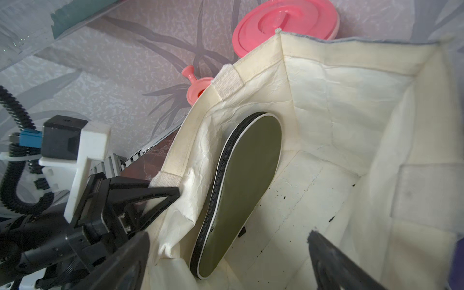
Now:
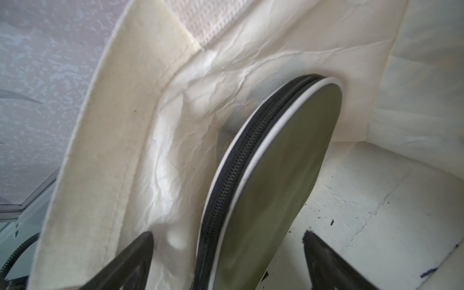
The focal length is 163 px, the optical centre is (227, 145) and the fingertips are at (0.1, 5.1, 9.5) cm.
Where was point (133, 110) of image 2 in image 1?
[197, 117]
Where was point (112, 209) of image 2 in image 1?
[185, 152]
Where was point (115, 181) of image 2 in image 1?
[188, 141]
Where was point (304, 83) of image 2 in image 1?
[257, 115]
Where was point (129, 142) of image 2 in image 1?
[194, 128]
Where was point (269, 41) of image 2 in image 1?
[244, 99]
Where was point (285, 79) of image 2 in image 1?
[251, 112]
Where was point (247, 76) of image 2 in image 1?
[236, 110]
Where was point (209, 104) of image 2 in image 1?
[220, 119]
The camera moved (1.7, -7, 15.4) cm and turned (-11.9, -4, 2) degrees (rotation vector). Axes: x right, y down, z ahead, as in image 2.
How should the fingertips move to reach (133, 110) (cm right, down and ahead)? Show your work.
In image 1: (197, 117)
Lens distortion: small
Corrected for the turn = (197, 117) rotated by (11.9, 4, -2) degrees = (206, 82)
Shift in x = 206 − 133 = 73 px
Pixels from centre = 206 − 227 = -21 px
Depth = (focal length × move right − pixels from centre × move ahead) ÷ shift = (163 × 1.7 − (-21) × 15.4) ÷ 73 = (277.1 − (-323.4)) ÷ 73 = 600.5 ÷ 73 = 8.2 cm
Right of the camera ≈ -4.7 cm
Down from the camera ≈ -1.6 cm
Offset = (right, down, depth) − fingertips = (-4.7, -1.6, 8.2) − (0.1, 5.1, 9.5) = (-4.8, -6.7, -1.3) cm
Would the fingertips close on that exact spot? no
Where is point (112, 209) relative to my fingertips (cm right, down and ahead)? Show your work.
In image 1: (185, 152)
Lens distortion: small
Corrected for the turn = (185, 152) rotated by (11.9, 4, -2) degrees = (196, 119)
Shift in y = 119 − 209 = -90 px
Pixels from centre = 119 − 145 = -26 px
Depth = (focal length × move down − pixels from centre × move ahead) ÷ shift = (163 × (-7) − (-26) × 15.4) ÷ (-90) = (-1141 − (-400.4)) ÷ (-90) = -740.6 ÷ (-90) = 8.2 cm
Right of the camera ≈ -5.8 cm
Down from the camera ≈ 3.0 cm
Offset = (right, down, depth) − fingertips = (-5.8, 3.0, 8.2) − (0.1, 5.1, 9.5) = (-5.9, -2.1, -1.3) cm
Would the fingertips close on that exact spot? no
